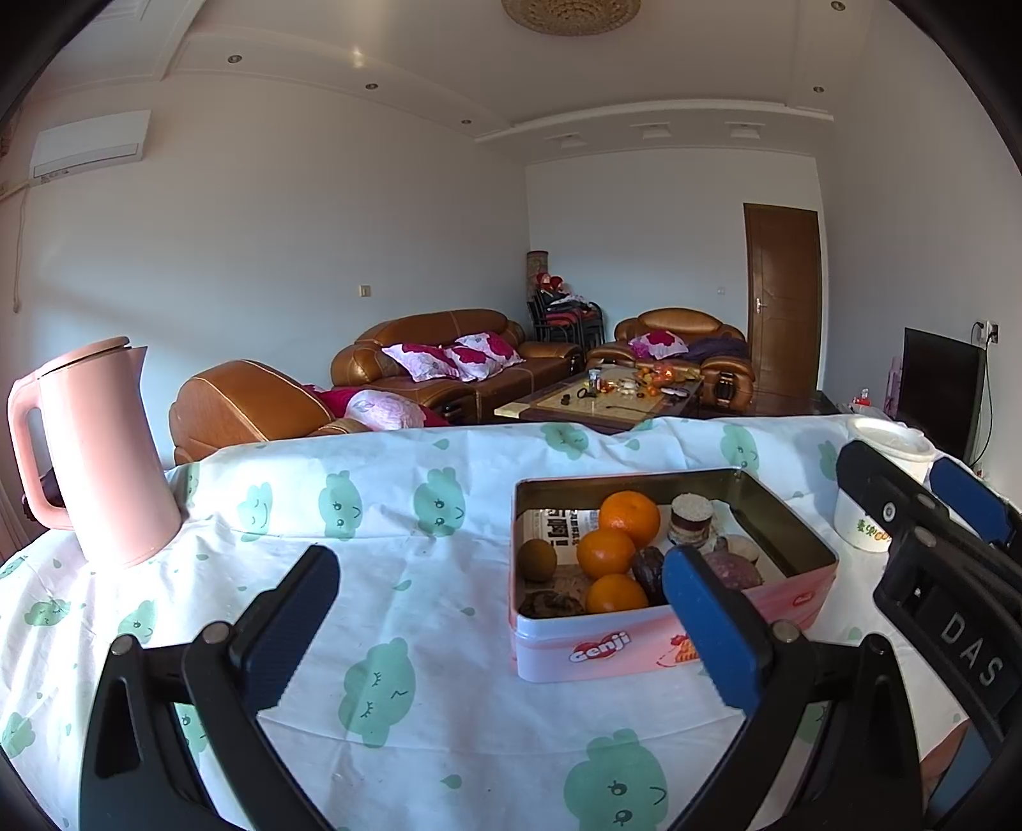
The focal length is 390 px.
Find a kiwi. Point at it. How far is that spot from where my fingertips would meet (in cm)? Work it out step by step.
Where the fingertips would meet: pixel (498, 539), depth ≈ 13.1 cm
Kiwi: pixel (537, 558), depth ≈ 24.6 cm
Ahead = object depth - fingertip depth = 24.6 - 13.1 = 11.5 cm
Right of the fingertips ≈ 2.5 cm
Down from the fingertips ≈ 4.4 cm
Total distance = √(ahead² + right² + down²) = √(11.5² + 2.5² + 4.4²) = 12.6 cm
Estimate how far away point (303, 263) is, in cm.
219.8
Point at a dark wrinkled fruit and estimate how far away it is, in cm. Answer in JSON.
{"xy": [647, 566], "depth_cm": 20.7}
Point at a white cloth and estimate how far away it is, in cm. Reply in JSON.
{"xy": [480, 748], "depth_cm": 13.5}
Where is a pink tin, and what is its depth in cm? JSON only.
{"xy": [580, 647], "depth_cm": 16.4}
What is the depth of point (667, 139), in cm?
297.4
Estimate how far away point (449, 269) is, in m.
3.389
